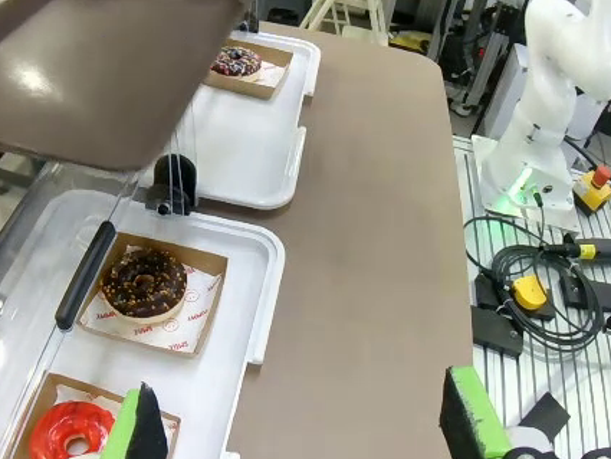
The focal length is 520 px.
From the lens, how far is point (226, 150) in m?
0.750

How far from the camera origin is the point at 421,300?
0.640 m

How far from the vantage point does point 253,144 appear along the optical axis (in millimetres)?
766

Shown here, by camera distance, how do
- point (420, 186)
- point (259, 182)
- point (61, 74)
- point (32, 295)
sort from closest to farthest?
1. point (61, 74)
2. point (32, 295)
3. point (259, 182)
4. point (420, 186)

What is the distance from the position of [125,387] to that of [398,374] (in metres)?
0.296

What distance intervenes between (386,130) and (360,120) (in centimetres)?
4.7

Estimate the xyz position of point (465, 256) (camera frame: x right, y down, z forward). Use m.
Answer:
(0.222, 0.037, 0.700)

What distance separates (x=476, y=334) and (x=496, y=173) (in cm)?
37.8

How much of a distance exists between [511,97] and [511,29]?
1.075 feet

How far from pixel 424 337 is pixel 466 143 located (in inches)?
25.72

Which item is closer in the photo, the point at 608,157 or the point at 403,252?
the point at 403,252

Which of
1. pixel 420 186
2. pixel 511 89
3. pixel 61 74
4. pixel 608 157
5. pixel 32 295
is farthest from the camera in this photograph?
pixel 608 157

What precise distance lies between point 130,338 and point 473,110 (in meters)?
2.399

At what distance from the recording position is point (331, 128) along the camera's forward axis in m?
0.833

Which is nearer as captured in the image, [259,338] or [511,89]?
[259,338]

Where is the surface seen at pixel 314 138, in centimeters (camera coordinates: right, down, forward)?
(1.5, -14.1, 80.8)

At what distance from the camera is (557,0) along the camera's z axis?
814 mm

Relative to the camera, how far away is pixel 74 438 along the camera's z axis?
1.373 ft

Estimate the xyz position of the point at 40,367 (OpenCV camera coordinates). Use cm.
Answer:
(-27.3, 14.5, 48.0)

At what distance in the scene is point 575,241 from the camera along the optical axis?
0.918m

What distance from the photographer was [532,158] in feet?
3.082

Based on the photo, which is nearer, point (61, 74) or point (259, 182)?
point (61, 74)

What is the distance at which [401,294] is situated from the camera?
640 mm
